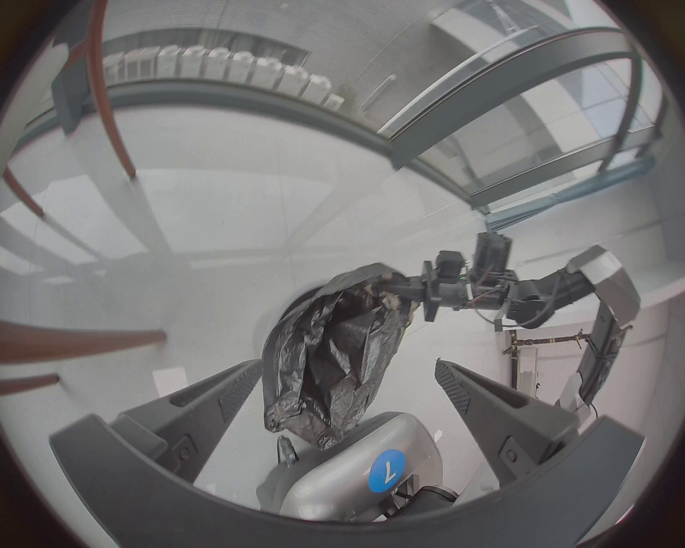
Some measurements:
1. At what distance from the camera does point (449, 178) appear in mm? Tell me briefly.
The estimated depth of point (449, 178) from the camera is 1387 mm.
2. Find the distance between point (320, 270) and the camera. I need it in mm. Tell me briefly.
Point (320, 270) sits 552 mm from the camera.
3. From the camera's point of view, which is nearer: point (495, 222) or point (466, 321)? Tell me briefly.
Of point (466, 321) and point (495, 222), the one nearer the lens is point (466, 321).
